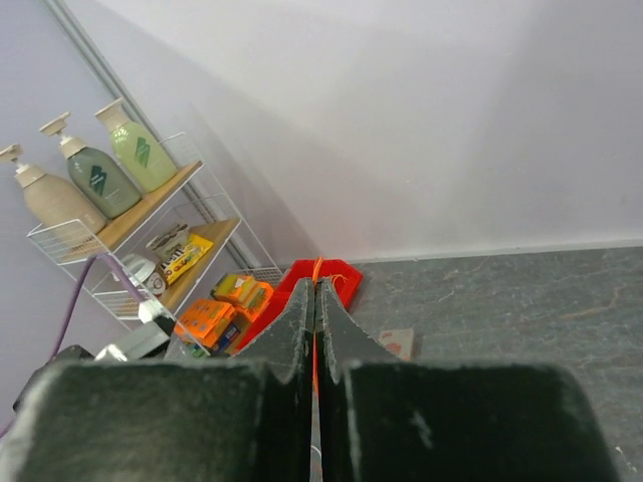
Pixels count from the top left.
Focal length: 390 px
By my estimate, the surface at (597, 260) is 71.7 cm from the camera.
The distance between the camera and the surface at (196, 233) comes out to 96.7 cm.
The 3D distance between the surface at (597, 260) and the surface at (464, 233) comes to 25.2 cm.
Looking at the surface at (464, 233) and the surface at (607, 57), the one further back is the surface at (464, 233).
The nearer to the camera, of the surface at (634, 199) and the surface at (415, 203), is the surface at (634, 199).
Measured point to point, the surface at (467, 231) and the surface at (415, 203) are 13.1 cm apart.
The surface at (634, 199) and the surface at (196, 233) sit about 90.6 cm from each other.
From where the picture was taken, the surface at (467, 231) is about 86.7 cm away.
